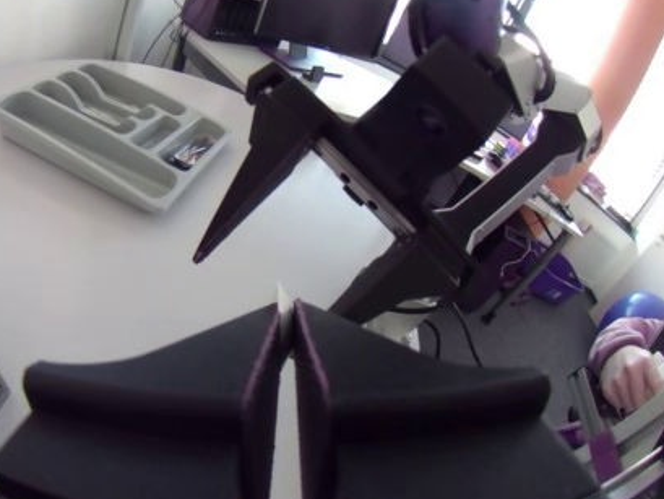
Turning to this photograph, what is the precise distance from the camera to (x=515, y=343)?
6.180 feet

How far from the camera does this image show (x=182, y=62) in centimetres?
127.0

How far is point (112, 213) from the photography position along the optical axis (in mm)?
415

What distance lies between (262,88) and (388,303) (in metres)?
0.123

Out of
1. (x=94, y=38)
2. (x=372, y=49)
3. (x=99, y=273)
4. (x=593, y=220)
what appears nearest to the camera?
(x=99, y=273)

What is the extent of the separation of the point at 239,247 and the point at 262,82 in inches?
13.33

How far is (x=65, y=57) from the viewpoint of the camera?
2.551 feet

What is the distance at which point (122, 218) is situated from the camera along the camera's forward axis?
0.419 m

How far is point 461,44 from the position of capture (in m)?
0.162

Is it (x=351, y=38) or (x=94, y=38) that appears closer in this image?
(x=94, y=38)

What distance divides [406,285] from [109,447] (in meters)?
0.150

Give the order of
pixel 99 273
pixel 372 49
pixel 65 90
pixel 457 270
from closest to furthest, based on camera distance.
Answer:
pixel 457 270 → pixel 99 273 → pixel 65 90 → pixel 372 49

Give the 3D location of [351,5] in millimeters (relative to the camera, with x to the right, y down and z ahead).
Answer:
(103, -936, 1204)

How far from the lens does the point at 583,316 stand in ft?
8.635

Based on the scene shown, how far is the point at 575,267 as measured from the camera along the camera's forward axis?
2797mm

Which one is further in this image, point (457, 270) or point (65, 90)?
point (65, 90)

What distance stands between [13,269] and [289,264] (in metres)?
0.359

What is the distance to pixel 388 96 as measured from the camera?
5.86 inches

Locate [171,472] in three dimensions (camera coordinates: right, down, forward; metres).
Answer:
(-0.016, 0.024, 0.031)

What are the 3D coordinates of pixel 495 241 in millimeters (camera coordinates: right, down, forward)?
(747, -24, 1559)

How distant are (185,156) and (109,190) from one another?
0.153 metres

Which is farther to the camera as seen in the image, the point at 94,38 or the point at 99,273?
the point at 94,38

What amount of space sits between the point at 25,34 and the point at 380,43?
1.412 metres
